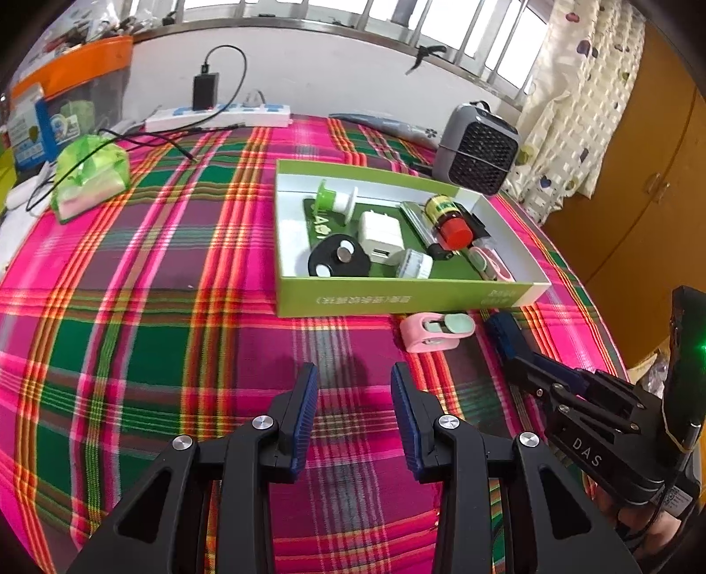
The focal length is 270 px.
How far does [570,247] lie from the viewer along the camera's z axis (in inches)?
31.59

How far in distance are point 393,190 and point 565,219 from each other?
0.992 meters

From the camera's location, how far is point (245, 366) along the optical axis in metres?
0.133

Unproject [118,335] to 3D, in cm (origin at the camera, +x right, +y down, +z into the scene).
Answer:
(-13.9, 2.1, 11.7)

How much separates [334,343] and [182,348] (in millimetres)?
88

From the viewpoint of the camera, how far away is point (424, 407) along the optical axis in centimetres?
8.6

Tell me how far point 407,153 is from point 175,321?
1.420 feet

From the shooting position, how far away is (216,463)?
2.44 inches

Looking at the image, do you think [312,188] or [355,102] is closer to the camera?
[312,188]

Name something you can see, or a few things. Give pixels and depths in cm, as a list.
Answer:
- pink clip (435,332): 15.4 cm
- white charger (381,236): 19.4 cm
- green box (397,303): 16.8 cm
- red-capped bottle (448,219): 23.3 cm
- black spinner (339,256): 16.4 cm
- plaid cloth (155,331): 12.7 cm

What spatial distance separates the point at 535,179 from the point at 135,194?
106.2cm

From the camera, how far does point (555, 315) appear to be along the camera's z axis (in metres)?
0.237

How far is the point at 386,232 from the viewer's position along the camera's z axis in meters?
0.199

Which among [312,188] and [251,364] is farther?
[312,188]

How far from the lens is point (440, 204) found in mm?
242

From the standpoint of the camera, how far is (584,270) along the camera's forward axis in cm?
75.8

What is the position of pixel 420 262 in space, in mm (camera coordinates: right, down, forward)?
(46, -25, 177)

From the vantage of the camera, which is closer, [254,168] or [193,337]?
[193,337]
